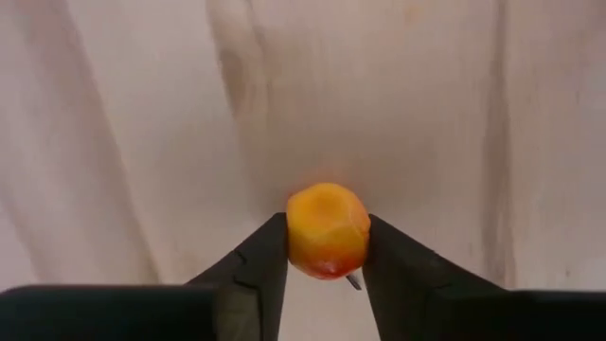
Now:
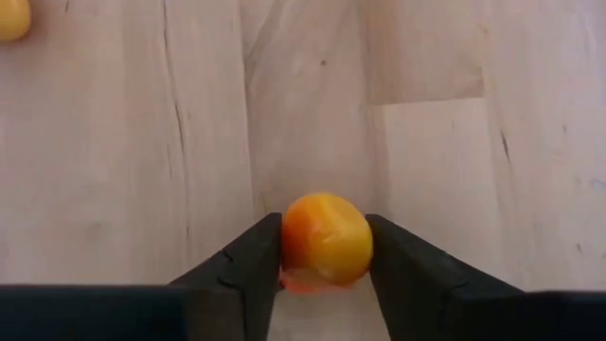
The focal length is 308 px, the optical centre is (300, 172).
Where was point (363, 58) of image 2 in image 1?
out of view
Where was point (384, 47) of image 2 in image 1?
out of view
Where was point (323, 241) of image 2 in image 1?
moved
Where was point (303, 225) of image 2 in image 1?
moved
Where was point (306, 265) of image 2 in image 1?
moved
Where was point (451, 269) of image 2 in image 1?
on the gripper
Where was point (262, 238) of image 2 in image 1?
on the gripper
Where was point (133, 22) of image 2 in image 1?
out of view
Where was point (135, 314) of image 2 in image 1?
on the gripper
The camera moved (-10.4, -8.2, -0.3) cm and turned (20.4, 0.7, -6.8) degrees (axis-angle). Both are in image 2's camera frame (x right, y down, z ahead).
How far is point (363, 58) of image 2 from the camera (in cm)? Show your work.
Same point in image 1: out of view, so can't triangulate
Depth: about 11.6 cm
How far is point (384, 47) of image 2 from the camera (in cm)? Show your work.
Same point in image 1: out of view, so can't triangulate
Depth: about 11.6 cm
